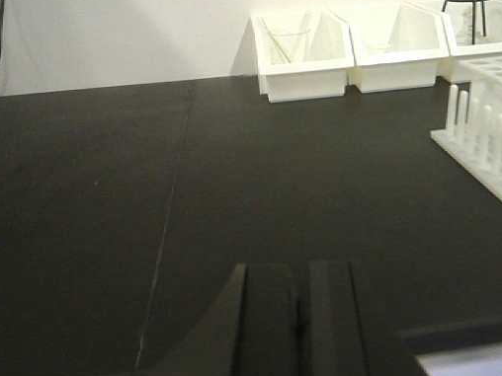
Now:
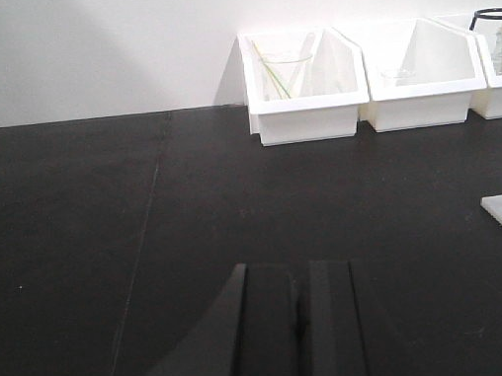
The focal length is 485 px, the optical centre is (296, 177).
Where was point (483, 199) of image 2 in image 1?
[432, 132]
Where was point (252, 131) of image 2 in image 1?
[261, 92]
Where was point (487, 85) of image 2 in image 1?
[449, 54]
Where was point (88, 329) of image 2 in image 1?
[147, 203]
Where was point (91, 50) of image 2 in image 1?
[131, 28]
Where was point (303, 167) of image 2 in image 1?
[301, 115]
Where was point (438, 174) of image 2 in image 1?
[404, 119]
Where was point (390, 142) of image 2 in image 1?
[372, 100]
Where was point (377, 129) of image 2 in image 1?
[362, 91]
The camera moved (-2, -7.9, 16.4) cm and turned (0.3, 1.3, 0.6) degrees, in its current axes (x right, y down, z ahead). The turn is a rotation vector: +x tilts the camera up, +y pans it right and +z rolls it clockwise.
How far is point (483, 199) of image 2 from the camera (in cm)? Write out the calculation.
Same point in image 1: (432, 132)
Lens distortion: small
Without the rotation = (432, 132) rotated by (-0.3, -1.3, -0.6) degrees = (420, 133)
Disparity in y = 133 - 199 = -66 px
Pixels from centre = 133 - 177 = -44 px
Depth = (focal length * move down - pixels from centre * move ahead) / disparity = (485 * (-7.9) - (-44) * 16.4) / (-66) = (-3831.5 - (-721.6)) / (-66) = -3109.9 / (-66) = 47.1 cm
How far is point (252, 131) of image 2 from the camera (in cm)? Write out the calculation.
Same point in image 1: (261, 92)
Lens distortion: small
Without the rotation = (261, 92) rotated by (-0.3, -1.3, -0.6) degrees = (249, 95)
Disparity in y = 95 - 131 = -36 px
Pixels from centre = 95 - 177 = -82 px
Depth = (focal length * move down - pixels from centre * move ahead) / disparity = (485 * (-7.9) - (-82) * 16.4) / (-36) = (-3831.5 - (-1344.8)) / (-36) = -2486.7 / (-36) = 69.1 cm
